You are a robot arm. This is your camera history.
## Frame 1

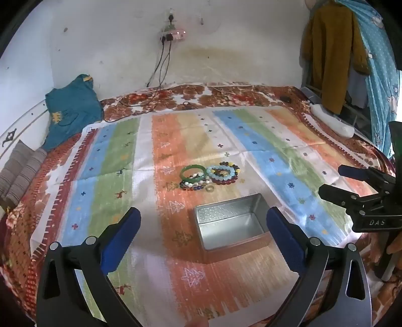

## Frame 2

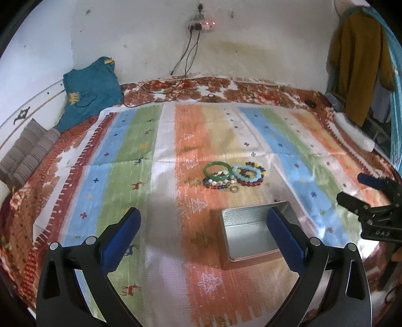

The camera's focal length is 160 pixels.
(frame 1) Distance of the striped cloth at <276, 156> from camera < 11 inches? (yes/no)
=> No
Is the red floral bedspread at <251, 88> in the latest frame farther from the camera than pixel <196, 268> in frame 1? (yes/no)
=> Yes
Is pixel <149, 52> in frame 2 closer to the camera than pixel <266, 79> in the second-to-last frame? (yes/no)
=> Yes
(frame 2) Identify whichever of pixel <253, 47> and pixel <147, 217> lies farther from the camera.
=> Pixel <253, 47>
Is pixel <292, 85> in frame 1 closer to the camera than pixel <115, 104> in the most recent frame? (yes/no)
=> No
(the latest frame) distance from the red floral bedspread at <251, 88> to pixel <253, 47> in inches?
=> Approximately 12.8 inches
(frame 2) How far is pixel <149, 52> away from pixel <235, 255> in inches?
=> Approximately 44.6 inches
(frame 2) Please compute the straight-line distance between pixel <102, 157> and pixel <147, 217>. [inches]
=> Approximately 11.1 inches
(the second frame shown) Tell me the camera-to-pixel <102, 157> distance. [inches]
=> Approximately 16.5 inches
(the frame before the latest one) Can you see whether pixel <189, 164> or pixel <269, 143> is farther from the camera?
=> Pixel <269, 143>
